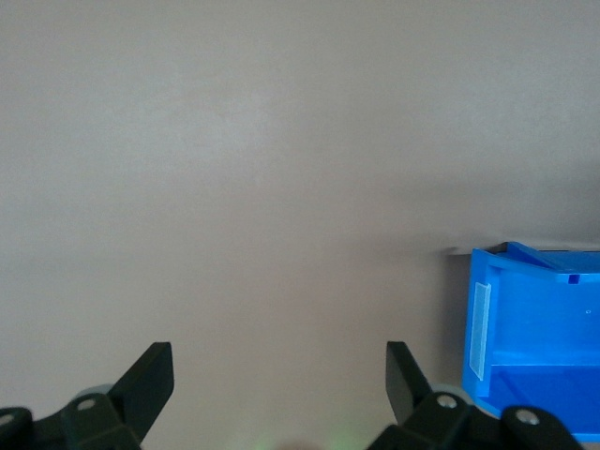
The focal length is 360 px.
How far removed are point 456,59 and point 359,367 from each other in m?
0.522

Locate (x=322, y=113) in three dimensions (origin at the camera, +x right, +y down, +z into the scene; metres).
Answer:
(0.030, -0.178, 0.562)

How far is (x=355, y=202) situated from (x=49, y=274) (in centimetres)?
55.7

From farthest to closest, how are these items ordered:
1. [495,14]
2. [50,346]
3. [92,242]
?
1. [50,346]
2. [92,242]
3. [495,14]

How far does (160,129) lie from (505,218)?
0.570 m

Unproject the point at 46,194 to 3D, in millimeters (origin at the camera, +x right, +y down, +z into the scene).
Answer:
(-440, -59, 618)

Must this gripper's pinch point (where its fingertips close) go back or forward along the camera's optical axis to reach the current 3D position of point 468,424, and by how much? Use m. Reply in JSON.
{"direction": "back", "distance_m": 0.066}

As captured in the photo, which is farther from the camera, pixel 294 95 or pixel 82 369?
pixel 82 369

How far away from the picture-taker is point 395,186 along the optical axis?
0.576 metres

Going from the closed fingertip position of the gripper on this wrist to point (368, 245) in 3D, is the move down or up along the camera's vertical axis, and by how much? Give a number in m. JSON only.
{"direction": "up", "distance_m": 0.036}

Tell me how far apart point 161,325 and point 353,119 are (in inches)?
19.18

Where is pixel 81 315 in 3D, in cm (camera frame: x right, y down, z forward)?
(-40.5, 15.8, 65.9)

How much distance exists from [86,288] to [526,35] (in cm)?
81.9

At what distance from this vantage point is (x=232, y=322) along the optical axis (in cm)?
64.1

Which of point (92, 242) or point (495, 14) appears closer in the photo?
point (495, 14)

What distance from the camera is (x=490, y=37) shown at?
1.716 feet

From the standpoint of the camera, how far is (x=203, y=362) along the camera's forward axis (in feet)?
2.168

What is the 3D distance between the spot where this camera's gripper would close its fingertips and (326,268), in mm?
449

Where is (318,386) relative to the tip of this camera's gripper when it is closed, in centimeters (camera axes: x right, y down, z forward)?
(3.9, 22.3, 49.1)

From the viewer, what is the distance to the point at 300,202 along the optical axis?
0.592 meters

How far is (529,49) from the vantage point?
1.715 ft

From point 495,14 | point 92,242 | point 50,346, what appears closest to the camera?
point 495,14

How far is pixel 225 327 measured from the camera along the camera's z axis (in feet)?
2.113

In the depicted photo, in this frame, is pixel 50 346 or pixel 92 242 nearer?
pixel 92 242

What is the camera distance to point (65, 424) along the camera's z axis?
0.319ft

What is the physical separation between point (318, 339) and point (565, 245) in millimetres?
432

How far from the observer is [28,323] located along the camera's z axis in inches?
26.32
